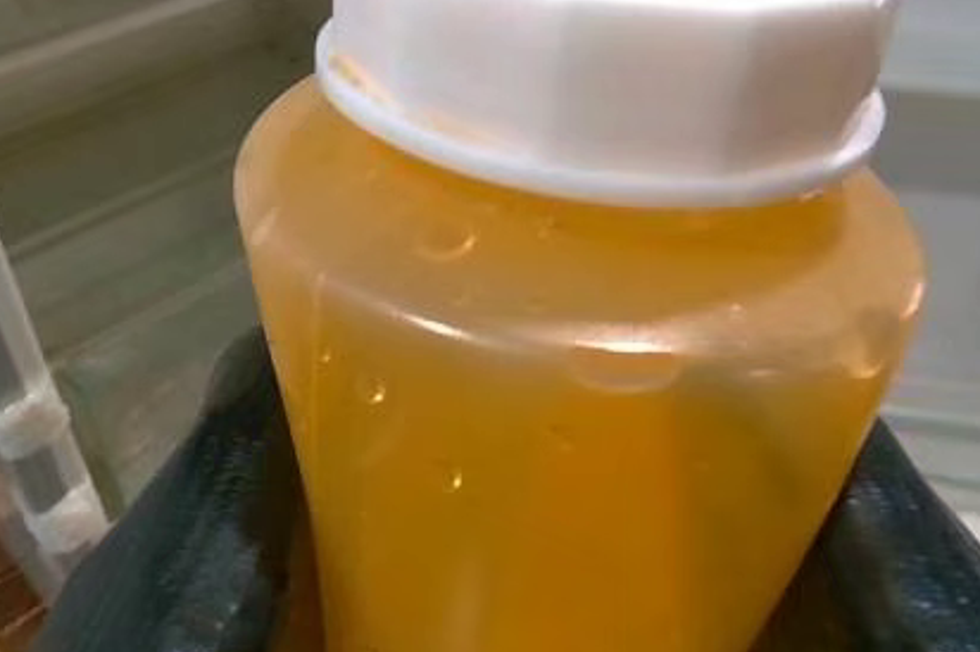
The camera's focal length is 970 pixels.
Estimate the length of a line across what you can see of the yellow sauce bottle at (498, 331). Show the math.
Physical span ≈ 4.2 cm
Opposite edges: (272, 347), (916, 303)
Apparent span = √((916 − 272)² + (347 − 303)²) = 646 px
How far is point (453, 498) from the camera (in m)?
0.060
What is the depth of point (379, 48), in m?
0.060
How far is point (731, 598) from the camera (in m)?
0.065
